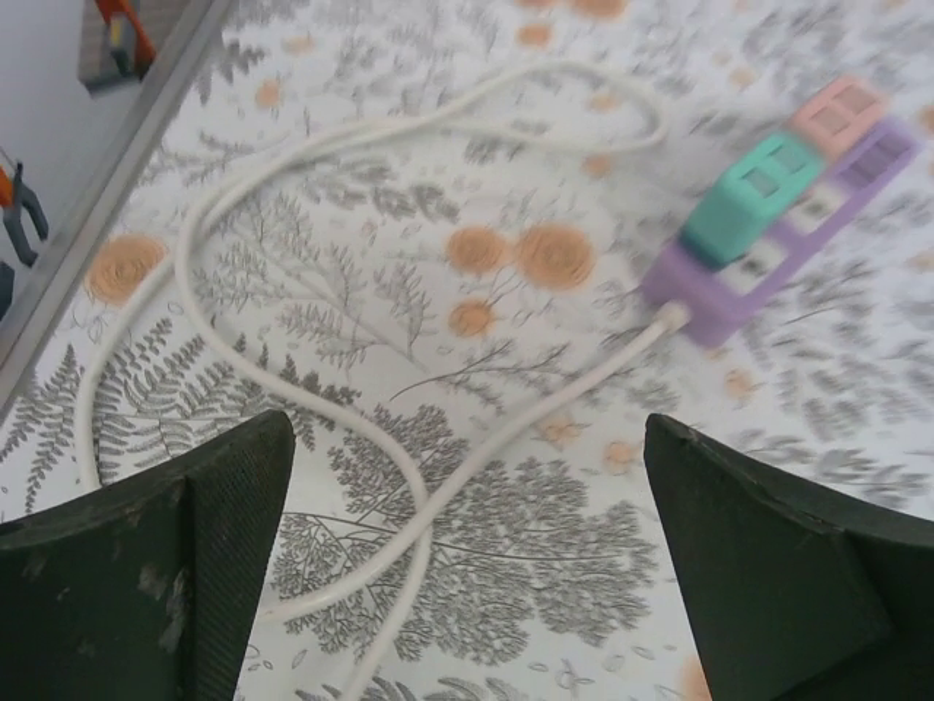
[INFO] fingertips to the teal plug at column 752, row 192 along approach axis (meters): 0.11
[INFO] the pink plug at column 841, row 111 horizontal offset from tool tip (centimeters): right 16
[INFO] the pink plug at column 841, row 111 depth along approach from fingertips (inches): 6
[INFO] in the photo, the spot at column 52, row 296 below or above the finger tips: above
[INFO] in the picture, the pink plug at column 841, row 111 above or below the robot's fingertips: above
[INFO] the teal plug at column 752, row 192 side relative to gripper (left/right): right
